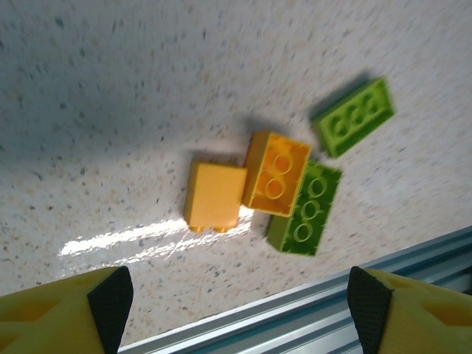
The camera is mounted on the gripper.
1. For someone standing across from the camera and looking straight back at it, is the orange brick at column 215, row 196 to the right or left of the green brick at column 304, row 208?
right
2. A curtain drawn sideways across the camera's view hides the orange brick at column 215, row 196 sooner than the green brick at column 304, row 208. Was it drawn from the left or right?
left
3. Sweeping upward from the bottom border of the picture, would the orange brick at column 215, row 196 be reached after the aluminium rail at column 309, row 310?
yes
